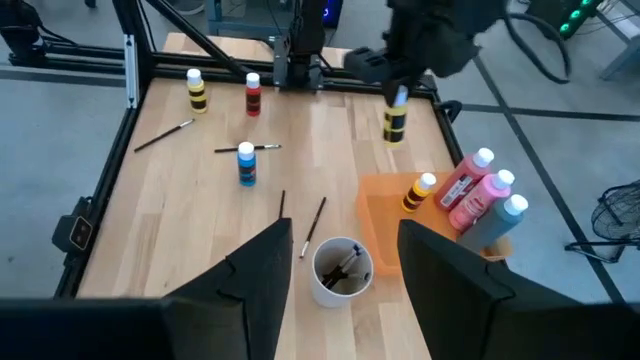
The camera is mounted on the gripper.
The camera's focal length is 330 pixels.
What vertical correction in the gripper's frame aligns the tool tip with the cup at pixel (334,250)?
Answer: Down: 217 mm.
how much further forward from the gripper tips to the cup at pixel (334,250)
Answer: Around 321 mm.
